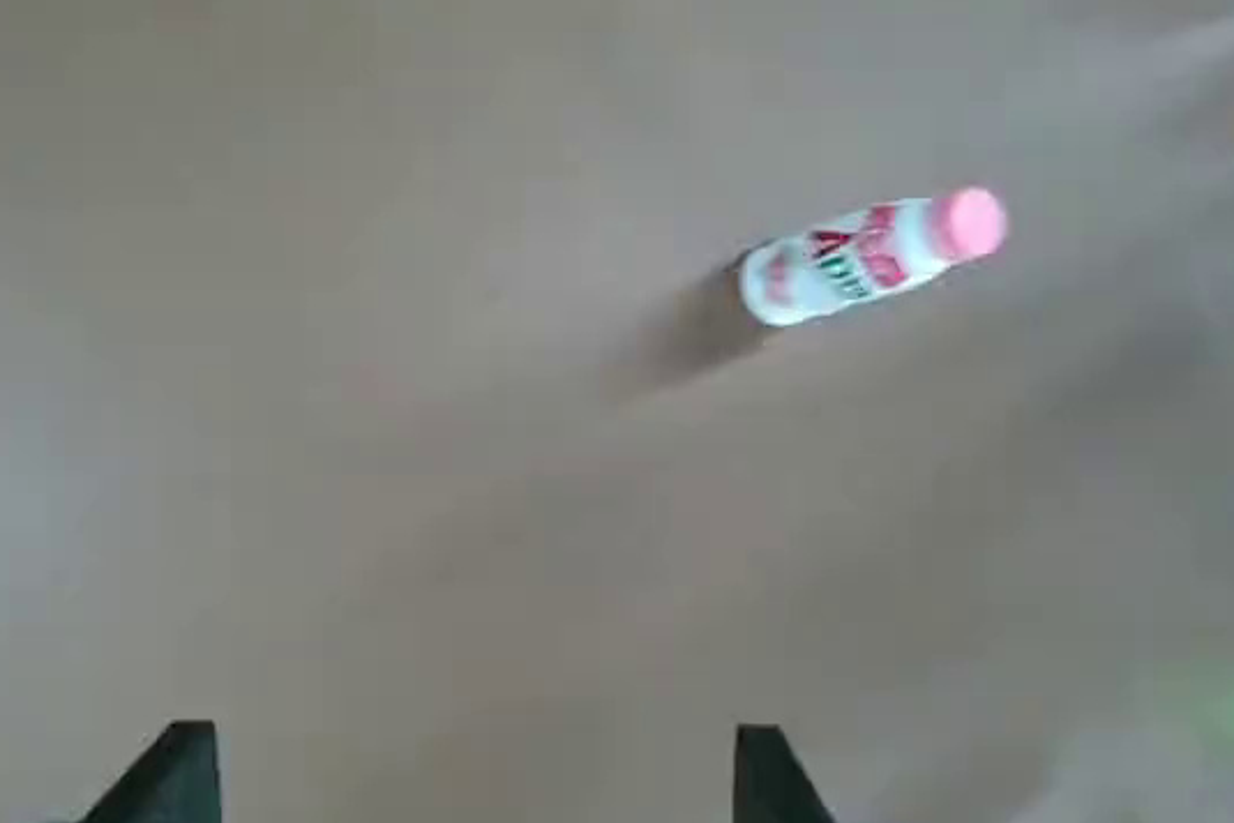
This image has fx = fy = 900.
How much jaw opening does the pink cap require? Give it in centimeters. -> 4.5 cm
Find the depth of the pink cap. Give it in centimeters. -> 50.1 cm
